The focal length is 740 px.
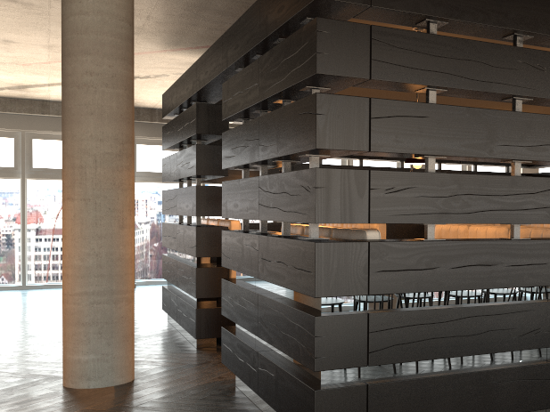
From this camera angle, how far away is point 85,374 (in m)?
6.22

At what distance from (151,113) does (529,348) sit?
35.4 feet

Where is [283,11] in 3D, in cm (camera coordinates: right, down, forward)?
(7, -114, 455)

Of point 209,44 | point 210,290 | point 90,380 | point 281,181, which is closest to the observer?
point 281,181

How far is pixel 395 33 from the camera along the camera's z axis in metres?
4.05

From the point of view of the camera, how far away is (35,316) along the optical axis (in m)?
10.5

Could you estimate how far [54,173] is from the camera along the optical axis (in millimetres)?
14218

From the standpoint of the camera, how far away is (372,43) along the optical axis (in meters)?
4.02

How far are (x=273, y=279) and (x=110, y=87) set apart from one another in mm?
2331

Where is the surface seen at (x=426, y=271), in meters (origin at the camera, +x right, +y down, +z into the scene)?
(0.83, 0.37, 4.09)

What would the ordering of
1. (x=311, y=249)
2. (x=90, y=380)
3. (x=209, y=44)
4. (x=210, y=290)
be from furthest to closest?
(x=209, y=44), (x=210, y=290), (x=90, y=380), (x=311, y=249)

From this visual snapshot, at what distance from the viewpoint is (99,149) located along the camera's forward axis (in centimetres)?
622

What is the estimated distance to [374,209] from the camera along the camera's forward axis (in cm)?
402

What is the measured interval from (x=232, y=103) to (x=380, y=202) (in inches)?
87.0

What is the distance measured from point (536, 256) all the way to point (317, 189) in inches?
55.7

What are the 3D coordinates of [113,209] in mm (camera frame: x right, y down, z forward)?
(-1155, 35, 6257)

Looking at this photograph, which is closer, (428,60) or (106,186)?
(428,60)

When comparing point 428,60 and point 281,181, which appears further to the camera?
point 281,181

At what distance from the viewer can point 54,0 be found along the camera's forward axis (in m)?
7.10

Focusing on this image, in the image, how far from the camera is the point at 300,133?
13.8 feet

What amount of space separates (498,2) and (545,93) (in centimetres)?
61

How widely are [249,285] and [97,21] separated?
230 cm

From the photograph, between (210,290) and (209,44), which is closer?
(210,290)
